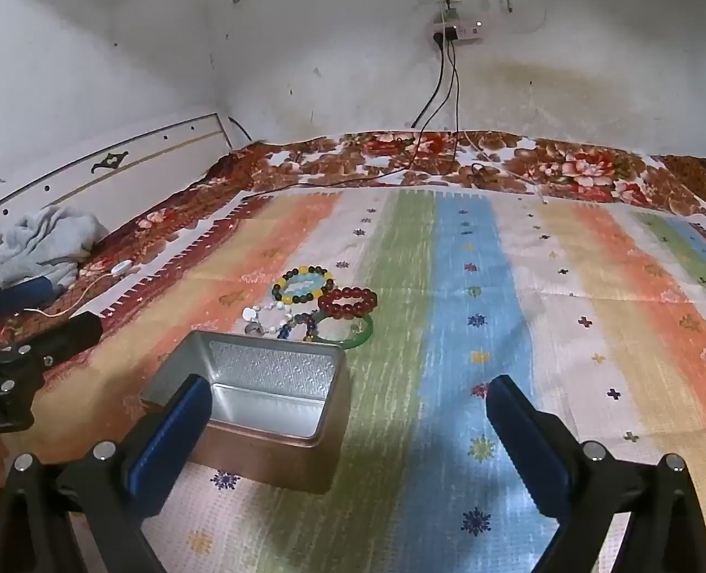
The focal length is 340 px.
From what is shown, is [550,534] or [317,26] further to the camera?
[317,26]

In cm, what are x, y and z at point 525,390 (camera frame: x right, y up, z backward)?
(15.8, -9.5, -27.0)

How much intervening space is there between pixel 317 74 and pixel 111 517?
1344 millimetres

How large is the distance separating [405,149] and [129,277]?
0.896 metres

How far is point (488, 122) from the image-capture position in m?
0.996

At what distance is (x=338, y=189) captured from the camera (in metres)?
0.833

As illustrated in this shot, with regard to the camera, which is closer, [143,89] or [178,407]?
[178,407]

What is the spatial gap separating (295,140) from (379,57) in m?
0.475

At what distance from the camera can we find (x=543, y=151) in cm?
85.5

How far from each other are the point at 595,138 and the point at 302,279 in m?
1.114

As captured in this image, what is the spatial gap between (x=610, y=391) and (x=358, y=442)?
245mm

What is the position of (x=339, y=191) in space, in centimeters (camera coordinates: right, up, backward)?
(-3.3, 23.7, -82.3)

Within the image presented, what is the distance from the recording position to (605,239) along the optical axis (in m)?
0.506

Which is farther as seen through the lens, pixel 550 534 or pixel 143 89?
pixel 143 89

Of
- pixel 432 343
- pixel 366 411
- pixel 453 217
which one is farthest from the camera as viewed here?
pixel 453 217

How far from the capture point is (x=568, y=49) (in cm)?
74.6

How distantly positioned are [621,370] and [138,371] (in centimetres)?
52.8

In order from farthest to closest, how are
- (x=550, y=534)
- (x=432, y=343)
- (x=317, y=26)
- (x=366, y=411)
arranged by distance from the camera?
(x=317, y=26), (x=432, y=343), (x=366, y=411), (x=550, y=534)

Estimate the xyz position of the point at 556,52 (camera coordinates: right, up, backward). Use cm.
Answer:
(67.8, 77.7, -76.8)

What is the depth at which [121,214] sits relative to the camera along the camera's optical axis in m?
0.822

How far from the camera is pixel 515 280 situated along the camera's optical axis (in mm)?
427

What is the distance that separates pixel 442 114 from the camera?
103.5 cm

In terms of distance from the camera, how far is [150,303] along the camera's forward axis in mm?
460
